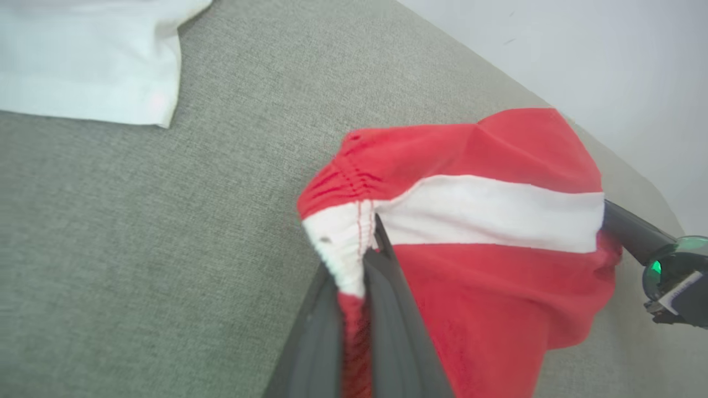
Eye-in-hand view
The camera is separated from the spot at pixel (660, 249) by 222 millimetres.
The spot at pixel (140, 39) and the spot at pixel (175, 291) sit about 121 millimetres from each other.
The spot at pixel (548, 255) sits 203 millimetres from the camera.
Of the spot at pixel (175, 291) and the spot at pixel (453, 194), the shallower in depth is the spot at pixel (175, 291).
